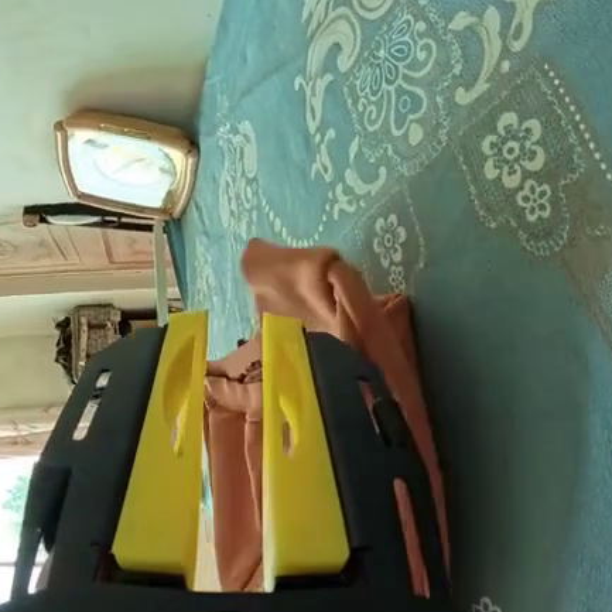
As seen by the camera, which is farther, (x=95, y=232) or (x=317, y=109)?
(x=95, y=232)

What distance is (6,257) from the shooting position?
1.886m

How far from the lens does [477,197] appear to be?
231 mm

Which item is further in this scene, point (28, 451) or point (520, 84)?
point (28, 451)

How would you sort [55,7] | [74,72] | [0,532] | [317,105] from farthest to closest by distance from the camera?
[0,532]
[74,72]
[55,7]
[317,105]

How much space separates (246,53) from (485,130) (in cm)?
54.7

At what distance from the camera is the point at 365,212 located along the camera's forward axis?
35.0 cm

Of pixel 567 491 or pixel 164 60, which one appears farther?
pixel 164 60

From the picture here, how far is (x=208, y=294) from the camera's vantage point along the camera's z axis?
105.4 cm

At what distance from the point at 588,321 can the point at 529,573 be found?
141 mm

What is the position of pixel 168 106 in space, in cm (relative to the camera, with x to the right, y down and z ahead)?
(-36.8, -57.2, 100.1)

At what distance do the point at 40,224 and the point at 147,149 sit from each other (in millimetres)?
833

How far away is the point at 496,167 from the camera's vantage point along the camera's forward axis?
214 millimetres

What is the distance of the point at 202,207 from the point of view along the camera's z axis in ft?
3.468

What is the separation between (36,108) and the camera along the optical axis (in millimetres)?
853

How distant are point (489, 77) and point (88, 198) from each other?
1.393 meters

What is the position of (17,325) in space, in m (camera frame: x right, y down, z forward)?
(-2.524, 0.149, 2.878)

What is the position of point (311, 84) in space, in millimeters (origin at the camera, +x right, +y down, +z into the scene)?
(14, -251, 415)

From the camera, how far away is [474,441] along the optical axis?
0.769 ft

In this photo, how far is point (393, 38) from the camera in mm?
282

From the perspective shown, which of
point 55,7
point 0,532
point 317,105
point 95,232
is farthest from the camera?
point 0,532

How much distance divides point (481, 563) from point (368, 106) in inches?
14.13

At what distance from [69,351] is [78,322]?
24.1cm
